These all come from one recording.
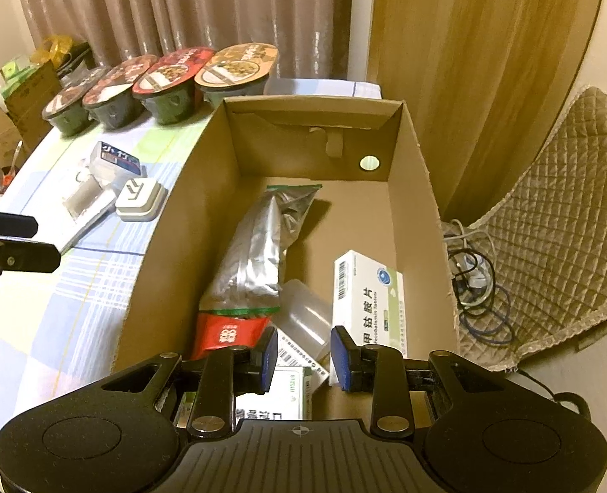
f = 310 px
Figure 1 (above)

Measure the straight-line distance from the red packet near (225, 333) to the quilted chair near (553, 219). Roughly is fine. 65cm.
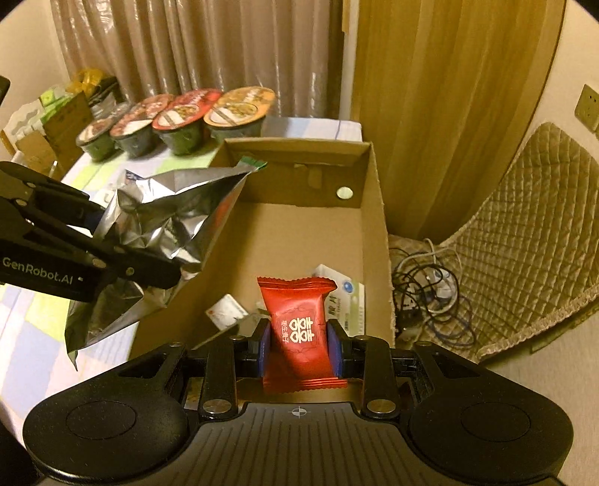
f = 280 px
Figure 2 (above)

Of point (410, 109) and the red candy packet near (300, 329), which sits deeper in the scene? Point (410, 109).
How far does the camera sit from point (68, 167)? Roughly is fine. 70cm.
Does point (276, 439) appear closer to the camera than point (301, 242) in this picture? Yes.
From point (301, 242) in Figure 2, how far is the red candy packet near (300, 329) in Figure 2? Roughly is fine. 30cm.
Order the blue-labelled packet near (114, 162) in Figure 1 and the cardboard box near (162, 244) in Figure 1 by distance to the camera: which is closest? The cardboard box.
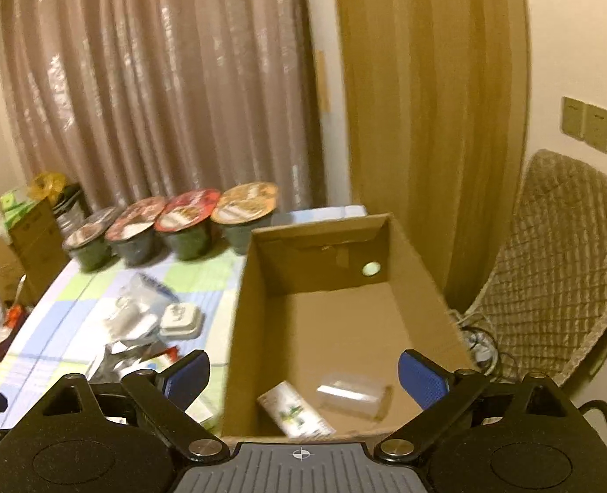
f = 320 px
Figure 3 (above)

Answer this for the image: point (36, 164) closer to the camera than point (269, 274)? No.
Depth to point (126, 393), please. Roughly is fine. 7cm.
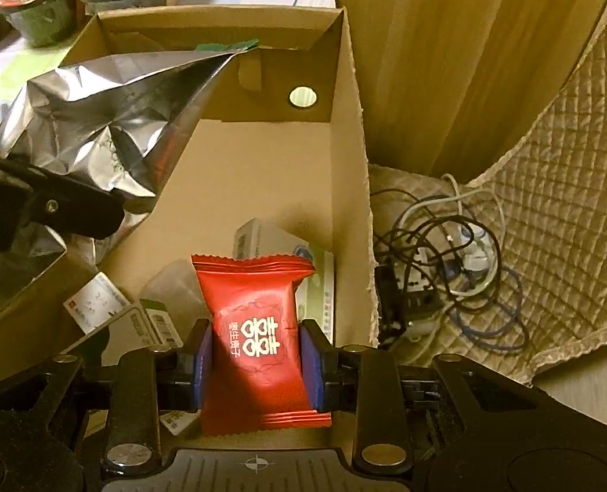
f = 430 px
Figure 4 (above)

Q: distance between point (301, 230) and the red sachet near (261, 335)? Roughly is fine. 23cm.
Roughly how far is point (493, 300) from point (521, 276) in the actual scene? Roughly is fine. 7cm.
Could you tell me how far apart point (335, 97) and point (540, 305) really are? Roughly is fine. 49cm.
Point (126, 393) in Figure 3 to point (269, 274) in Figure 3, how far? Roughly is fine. 41cm.
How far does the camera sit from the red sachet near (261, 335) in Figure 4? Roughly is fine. 12cm.
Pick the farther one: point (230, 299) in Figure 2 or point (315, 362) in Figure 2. Point (230, 299) in Figure 2.
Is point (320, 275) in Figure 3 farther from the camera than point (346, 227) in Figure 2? Yes.
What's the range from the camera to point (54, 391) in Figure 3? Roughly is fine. 6cm.
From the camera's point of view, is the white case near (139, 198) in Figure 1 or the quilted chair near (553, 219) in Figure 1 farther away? The quilted chair.
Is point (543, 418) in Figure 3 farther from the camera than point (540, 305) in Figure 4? No.
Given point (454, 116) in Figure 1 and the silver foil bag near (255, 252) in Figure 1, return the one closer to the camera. The silver foil bag near (255, 252) in Figure 1.
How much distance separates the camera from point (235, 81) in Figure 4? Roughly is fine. 36cm.
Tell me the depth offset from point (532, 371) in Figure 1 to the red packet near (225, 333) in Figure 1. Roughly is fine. -23cm.
